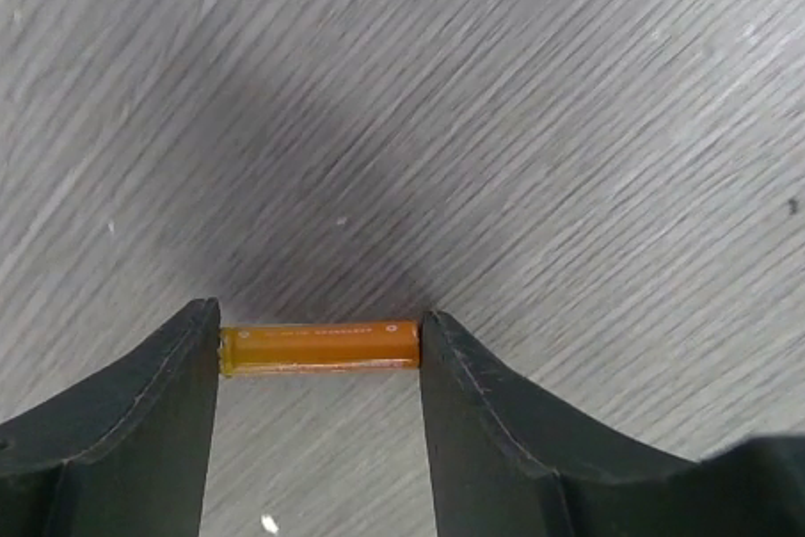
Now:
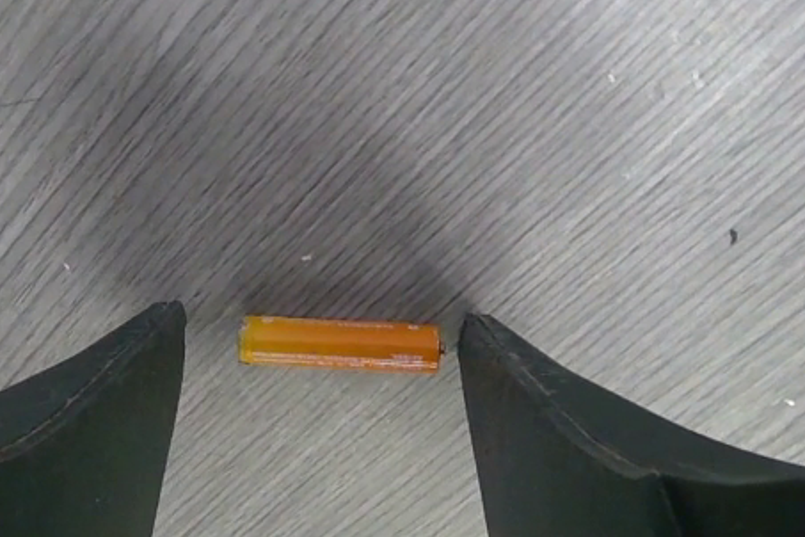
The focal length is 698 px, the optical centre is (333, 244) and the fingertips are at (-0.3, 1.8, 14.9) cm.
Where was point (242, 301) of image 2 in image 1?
[275, 266]
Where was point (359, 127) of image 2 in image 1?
[394, 88]
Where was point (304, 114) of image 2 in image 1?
[339, 76]
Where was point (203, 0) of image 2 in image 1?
out of view
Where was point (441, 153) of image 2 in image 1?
[477, 114]
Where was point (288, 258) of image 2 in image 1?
[322, 222]
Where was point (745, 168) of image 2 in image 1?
out of view
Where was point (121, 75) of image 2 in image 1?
[166, 36]
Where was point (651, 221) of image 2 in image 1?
[702, 187]
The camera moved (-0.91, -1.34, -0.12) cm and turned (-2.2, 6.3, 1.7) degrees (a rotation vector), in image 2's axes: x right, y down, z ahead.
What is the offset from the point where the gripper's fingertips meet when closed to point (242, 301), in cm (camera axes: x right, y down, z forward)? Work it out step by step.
In image 1: (275, 266)
Lens distortion: small
Without the rotation = (275, 266) rotated by (2.2, -6.3, -1.7) degrees = (197, 242)
Parallax in y = 242 − 301 = -59 px
Pixels from centre = 242 − 244 = -2 px
Depth = (focal length × move down − pixels from centre × move ahead) / parallax = (698 × (-1.34) − (-2) × (-0.12)) / (-59) = (-935.32 − 0.24) / (-59) = -935.56 / (-59) = 15.9 cm
Right of the camera = (x − centre x) × depth / focal length = (242 − 333) × 15.9 / 698 = -2.1 cm
Down from the camera = (y − centre y) × depth / focal length = (301 − 244) × 15.9 / 698 = 1.3 cm
Offset = (right, down, depth) − fingertips = (-2.1, 1.3, 15.9) − (-0.3, 1.8, 14.9) = (-1.8, -0.5, 1.0) cm
Between the fingers? maybe
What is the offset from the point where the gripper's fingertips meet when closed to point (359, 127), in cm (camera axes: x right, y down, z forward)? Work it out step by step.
In image 1: (394, 88)
Lens distortion: small
Without the rotation = (394, 88) rotated by (2.2, -6.3, -1.7) degrees = (312, 60)
Parallax in y = 60 − 127 = -67 px
Pixels from centre = 60 − 244 = -184 px
Depth = (focal length × move down − pixels from centre × move ahead) / parallax = (698 × (-1.34) − (-184) × (-0.12)) / (-67) = (-935.32 − 22.08) / (-67) = -957.4 / (-67) = 14.3 cm
Right of the camera = (x − centre x) × depth / focal length = (359 − 333) × 14.3 / 698 = 0.5 cm
Down from the camera = (y − centre y) × depth / focal length = (127 − 244) × 14.3 / 698 = -2.4 cm
Offset = (right, down, depth) − fingertips = (0.5, -2.4, 14.3) − (-0.3, 1.8, 14.9) = (0.8, -4.2, -0.6) cm
Between the fingers? no
